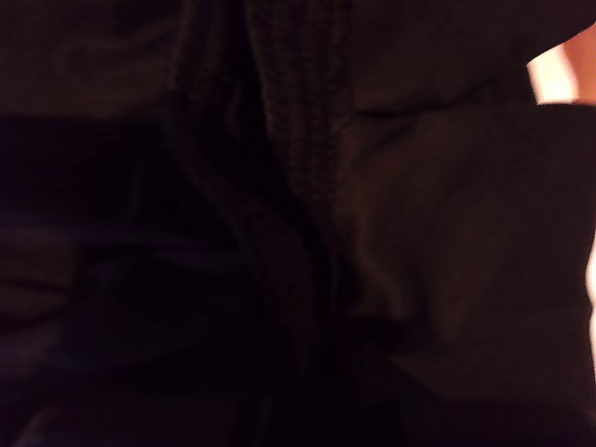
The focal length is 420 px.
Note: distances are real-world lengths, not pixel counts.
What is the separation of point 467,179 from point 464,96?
0.142 ft

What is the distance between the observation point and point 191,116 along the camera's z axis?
0.182m

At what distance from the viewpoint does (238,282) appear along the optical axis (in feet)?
0.591

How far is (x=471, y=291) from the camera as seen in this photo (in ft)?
0.682

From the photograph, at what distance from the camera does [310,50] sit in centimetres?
18.7

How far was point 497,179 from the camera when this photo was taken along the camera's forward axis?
212mm

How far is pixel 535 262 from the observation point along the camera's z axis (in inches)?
8.61

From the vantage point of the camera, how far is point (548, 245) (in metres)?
0.219

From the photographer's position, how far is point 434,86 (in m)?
0.208

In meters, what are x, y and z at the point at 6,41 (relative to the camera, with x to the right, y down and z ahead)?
(-0.124, -0.076, 0.176)

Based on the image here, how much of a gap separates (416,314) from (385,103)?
102 millimetres

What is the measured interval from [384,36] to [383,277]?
11.4 cm

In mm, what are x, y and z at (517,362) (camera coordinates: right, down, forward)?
(110, 72, 219)

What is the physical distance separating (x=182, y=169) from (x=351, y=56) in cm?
9.3

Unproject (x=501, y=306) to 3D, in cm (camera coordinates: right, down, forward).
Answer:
(10.0, 4.2, 21.6)

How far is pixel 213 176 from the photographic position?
0.180 meters

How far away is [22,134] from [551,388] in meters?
0.282
